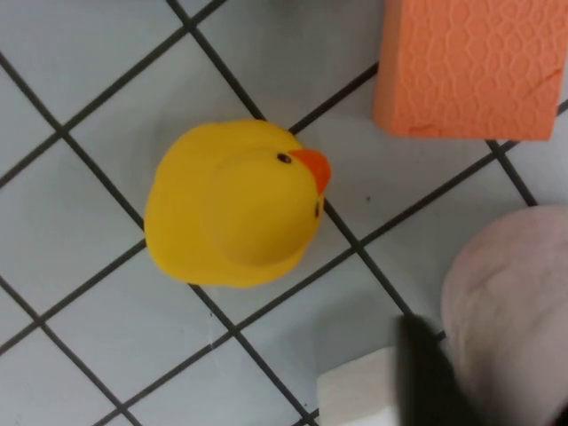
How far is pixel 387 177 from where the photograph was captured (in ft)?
0.579

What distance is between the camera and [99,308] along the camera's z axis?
0.189 meters

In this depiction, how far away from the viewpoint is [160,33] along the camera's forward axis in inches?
6.59

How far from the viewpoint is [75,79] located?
0.171 meters

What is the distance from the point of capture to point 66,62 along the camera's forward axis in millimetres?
170

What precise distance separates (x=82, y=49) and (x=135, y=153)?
0.035m

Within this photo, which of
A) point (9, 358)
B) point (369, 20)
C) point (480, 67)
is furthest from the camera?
point (9, 358)

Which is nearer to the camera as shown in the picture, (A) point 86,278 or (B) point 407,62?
(B) point 407,62

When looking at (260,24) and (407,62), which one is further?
(260,24)

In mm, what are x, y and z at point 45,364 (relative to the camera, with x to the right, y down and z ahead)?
(-86, 52, 195)

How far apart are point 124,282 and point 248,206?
76 mm

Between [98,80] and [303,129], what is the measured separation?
66mm

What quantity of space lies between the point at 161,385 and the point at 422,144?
12.5 cm

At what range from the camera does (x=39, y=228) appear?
0.183 metres

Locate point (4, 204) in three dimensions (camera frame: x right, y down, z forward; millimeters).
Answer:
(-93, -4, 181)

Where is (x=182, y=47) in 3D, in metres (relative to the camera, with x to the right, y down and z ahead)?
(-0.032, -0.053, 0.168)

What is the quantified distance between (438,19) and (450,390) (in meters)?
0.087

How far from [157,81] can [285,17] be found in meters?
0.044

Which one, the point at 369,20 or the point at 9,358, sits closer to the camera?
the point at 369,20

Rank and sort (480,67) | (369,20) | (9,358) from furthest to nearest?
1. (9,358)
2. (369,20)
3. (480,67)

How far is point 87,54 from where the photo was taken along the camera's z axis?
0.556ft

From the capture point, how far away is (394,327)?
0.106 metres

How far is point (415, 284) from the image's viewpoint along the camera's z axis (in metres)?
0.184
